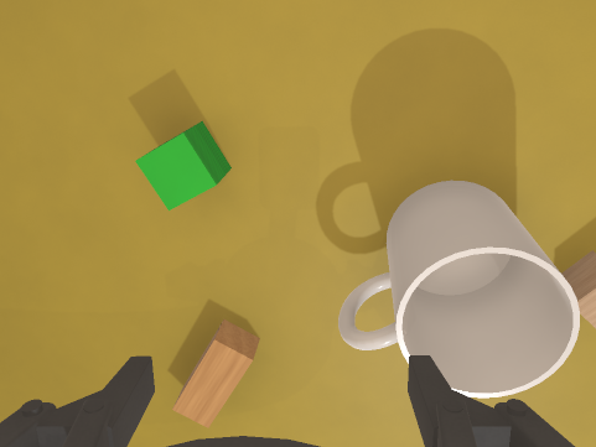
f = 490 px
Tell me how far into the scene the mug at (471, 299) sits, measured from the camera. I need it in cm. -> 32.7 cm.
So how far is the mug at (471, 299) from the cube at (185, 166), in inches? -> Close to 8.1 in.
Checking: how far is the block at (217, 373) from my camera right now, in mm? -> Somewhere near 361 mm.
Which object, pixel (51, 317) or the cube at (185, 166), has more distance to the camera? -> Probably pixel (51, 317).
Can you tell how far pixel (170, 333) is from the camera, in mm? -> Close to 384 mm.
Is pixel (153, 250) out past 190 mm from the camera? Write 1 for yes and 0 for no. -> 1
